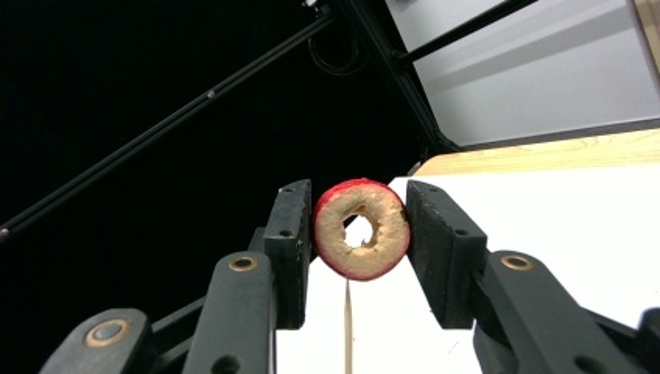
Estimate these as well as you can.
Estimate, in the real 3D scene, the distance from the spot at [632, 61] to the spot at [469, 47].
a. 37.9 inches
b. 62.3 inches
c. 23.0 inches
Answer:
c
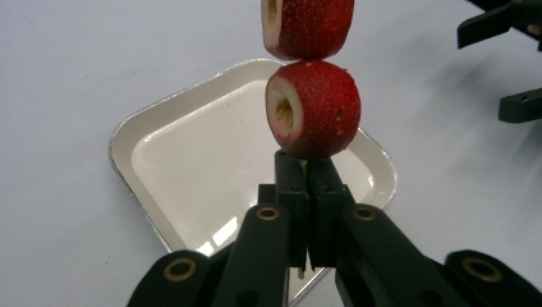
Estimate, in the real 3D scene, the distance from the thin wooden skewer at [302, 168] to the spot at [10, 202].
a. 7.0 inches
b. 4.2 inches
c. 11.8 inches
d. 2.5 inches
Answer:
a
